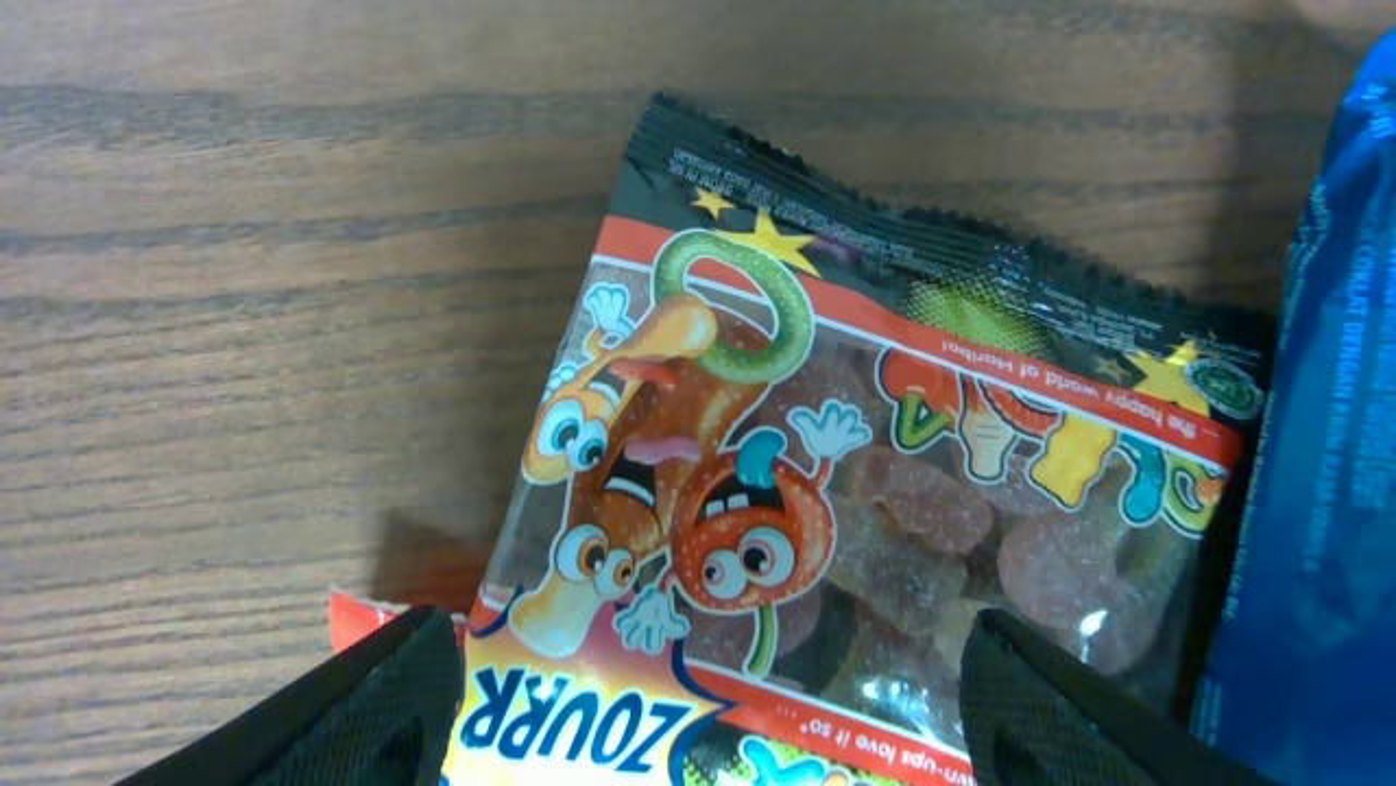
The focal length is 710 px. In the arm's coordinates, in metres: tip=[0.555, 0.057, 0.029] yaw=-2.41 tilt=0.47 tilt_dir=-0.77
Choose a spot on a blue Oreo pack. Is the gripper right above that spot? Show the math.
Blue Oreo pack: pixel (1296, 697)
Spot straight below the gripper: (699, 618)
Gap right in the picture: about 0.084 m
Gap up in the picture: about -0.008 m
Picture right, in the arm's axes = (cos(yaw), sin(yaw)) = (cos(-2.41), sin(-2.41)) = (-0.744, -0.668)
Picture up, in the arm's axes = (-sin(yaw), cos(yaw)) = (0.668, -0.744)
Move = gap right * picture right + gap up * picture up = 0.084 * (-0.744, -0.668) + (-0.008) * (0.668, -0.744) = (-0.068, -0.050) m
Goal = tip + move = (0.555, 0.057) + (-0.068, -0.050) = (0.487, 0.007) m
Distance to move = sqrt((-0.068)^2 + (-0.050)^2) = 0.084 m
Lined up (within 0.02 m)? 0.084 >= 0.02, so no
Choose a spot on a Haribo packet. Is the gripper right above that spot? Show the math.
Haribo packet: pixel (888, 426)
Spot straight below the gripper: (699, 618)
Gap right in the picture: about 0.029 m
Gap up in the picture: about 0.029 m
Picture right, in the arm's axes = (cos(yaw), sin(yaw)) = (cos(-2.41), sin(-2.41)) = (-0.744, -0.668)
Picture up, in the arm's axes = (-sin(yaw), cos(yaw)) = (0.668, -0.744)
Move = gap right * picture right + gap up * picture up = 0.029 * (-0.744, -0.668) + 0.029 * (0.668, -0.744) = (-0.002, -0.041) m
Goal = tip + move = (0.555, 0.057) + (-0.002, -0.041) = (0.553, 0.016) m
Distance to move = sqrt((-0.002)^2 + (-0.041)^2) = 0.041 m
Lined up (within 0.02 m)? 0.041 >= 0.02, so no
